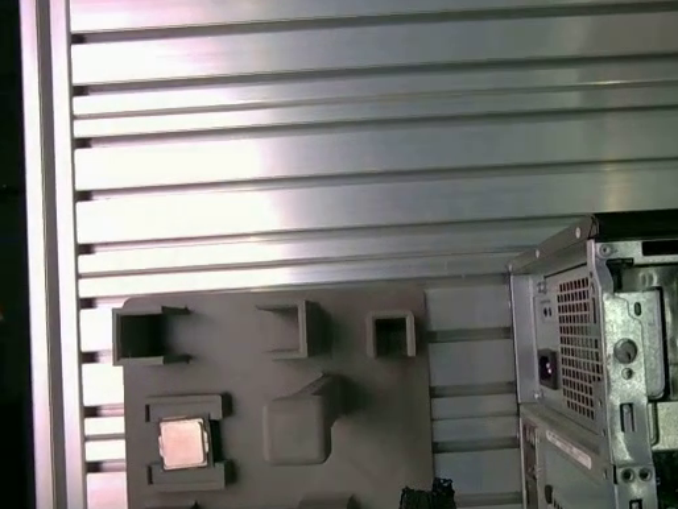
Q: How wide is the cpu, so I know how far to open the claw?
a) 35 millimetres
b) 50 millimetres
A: a)
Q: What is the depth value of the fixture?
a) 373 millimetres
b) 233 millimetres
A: a)
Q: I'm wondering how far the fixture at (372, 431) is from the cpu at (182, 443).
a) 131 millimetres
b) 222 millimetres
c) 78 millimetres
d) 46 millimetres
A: a)
